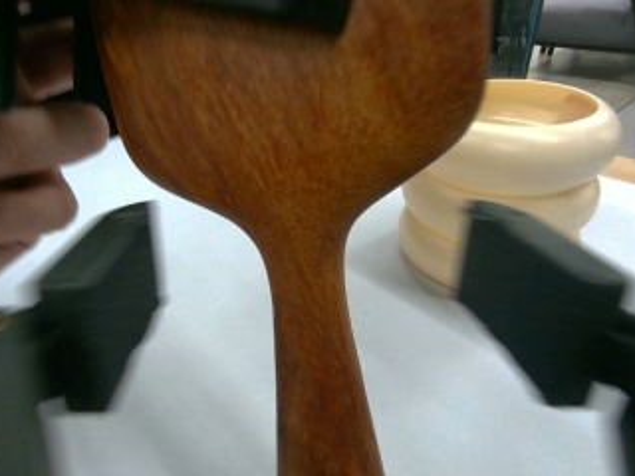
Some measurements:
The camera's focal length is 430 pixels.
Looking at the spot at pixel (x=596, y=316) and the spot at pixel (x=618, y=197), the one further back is the spot at pixel (x=618, y=197).
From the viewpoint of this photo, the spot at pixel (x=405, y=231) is 10.8 in away.
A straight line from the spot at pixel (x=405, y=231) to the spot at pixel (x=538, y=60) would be 155.8 in long.
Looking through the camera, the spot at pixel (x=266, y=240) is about 3.2 in away.
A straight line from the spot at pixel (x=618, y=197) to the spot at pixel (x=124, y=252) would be 14.9 in long.
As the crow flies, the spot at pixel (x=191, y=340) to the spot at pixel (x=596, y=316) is 8.0 in.
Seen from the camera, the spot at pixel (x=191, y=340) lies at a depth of 9.2 in.
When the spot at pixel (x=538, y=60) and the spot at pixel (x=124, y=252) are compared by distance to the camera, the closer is the spot at pixel (x=124, y=252).
